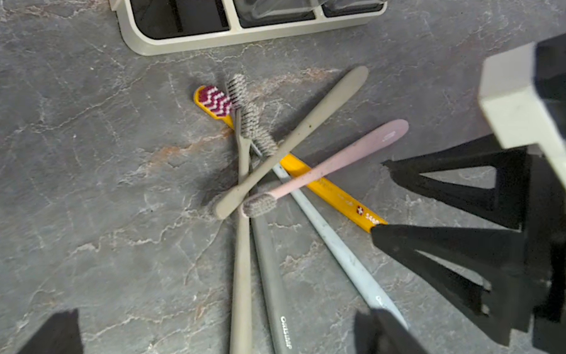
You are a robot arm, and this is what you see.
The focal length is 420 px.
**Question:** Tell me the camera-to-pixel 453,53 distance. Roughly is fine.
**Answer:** approximately 44cm

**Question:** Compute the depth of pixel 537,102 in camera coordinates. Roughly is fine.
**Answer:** approximately 17cm

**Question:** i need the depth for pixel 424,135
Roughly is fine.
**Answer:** approximately 40cm

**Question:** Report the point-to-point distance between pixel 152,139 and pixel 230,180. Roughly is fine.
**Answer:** approximately 6cm

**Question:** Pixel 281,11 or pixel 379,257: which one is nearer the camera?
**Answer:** pixel 281,11

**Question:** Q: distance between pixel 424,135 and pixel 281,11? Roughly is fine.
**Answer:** approximately 18cm

